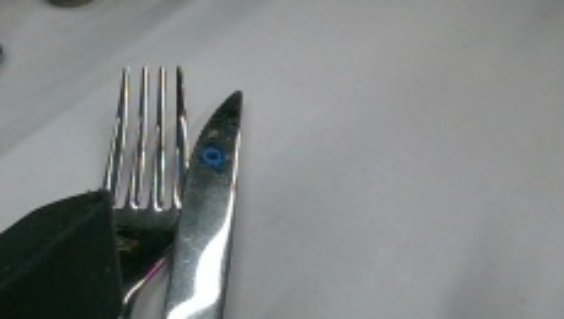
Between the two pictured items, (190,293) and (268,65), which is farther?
(268,65)

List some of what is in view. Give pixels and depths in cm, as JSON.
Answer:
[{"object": "fork", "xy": [145, 143], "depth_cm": 16.9}, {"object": "knife", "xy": [202, 249], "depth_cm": 14.1}]

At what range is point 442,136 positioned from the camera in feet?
0.584

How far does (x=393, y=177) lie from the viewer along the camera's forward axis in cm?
16.6

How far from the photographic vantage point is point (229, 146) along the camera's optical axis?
0.540ft

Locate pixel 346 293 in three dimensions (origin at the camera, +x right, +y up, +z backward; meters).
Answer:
(0.017, -0.035, -0.139)

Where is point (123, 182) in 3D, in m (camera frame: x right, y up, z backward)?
(-0.045, -0.007, -0.159)

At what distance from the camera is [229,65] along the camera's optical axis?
0.642ft

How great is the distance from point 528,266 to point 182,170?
0.342 feet

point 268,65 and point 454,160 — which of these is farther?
point 268,65

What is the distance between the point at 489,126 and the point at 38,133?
0.148 m

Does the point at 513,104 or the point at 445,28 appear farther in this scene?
the point at 445,28

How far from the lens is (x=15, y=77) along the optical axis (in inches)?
7.35

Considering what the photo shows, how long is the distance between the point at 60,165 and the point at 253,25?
3.56 inches

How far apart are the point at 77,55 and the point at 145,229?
82 mm

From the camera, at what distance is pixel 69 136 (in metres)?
0.171

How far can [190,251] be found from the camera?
0.459ft

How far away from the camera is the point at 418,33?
0.214 meters
